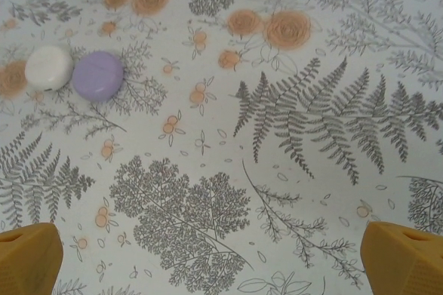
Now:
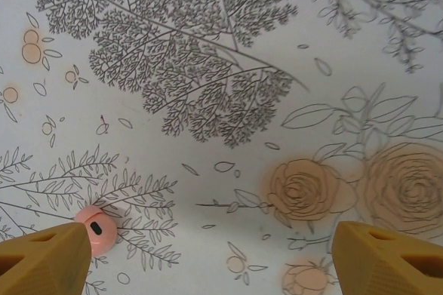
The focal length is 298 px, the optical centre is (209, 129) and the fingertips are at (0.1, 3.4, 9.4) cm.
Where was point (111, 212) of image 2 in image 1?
out of view
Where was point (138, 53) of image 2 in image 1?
[162, 231]
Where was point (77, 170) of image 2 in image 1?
out of view
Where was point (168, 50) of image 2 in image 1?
[179, 233]
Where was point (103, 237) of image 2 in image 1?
out of view
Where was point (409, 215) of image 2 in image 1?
out of view
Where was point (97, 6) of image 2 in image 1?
[143, 201]
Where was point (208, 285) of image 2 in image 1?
out of view
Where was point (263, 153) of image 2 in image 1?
out of view
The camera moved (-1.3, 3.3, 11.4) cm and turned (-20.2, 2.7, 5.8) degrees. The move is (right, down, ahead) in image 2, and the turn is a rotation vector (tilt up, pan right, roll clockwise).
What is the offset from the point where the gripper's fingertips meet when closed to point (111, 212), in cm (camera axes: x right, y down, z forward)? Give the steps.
Match in image 1: out of view, so can't triangulate
Depth by eye ~ 14.1 cm
Right of the camera = (x - centre x) * depth / focal length = (111 - 209) * 14.1 / 298 = -4.6 cm
Down from the camera = (y - centre y) * depth / focal length = (212 - 129) * 14.1 / 298 = 3.9 cm
From the fingertips = (right, down, depth) - fingertips = (-4.6, 3.9, 14.1) - (0.1, 3.4, 9.4) = (-4.7, 0.5, 4.7) cm
Between the fingers? no
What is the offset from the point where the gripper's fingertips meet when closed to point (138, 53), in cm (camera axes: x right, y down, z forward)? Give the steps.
Match in image 1: (162, 231)
Lens distortion: small
Corrected for the turn = (162, 231) rotated by (20.2, -2.7, -5.8) degrees = (155, 127)
Shift in y = 127 - 53 = 74 px
Pixels from centre = 127 - 129 = -2 px
Depth = (focal length * move down - pixels from centre * move ahead) / shift = (298 * 3.3 - (-2) * 11.4) / 74 = (983.4 - (-22.8)) / 74 = 1006.2 / 74 = 13.6 cm
Right of the camera = (x - centre x) * depth / focal length = (138 - 209) * 13.6 / 298 = -3.2 cm
Down from the camera = (y - centre y) * depth / focal length = (53 - 129) * 13.6 / 298 = -3.5 cm
From the fingertips = (right, down, depth) - fingertips = (-3.2, -3.5, 13.6) - (0.1, 3.4, 9.4) = (-3.3, -6.9, 4.2) cm
Between the fingers? no
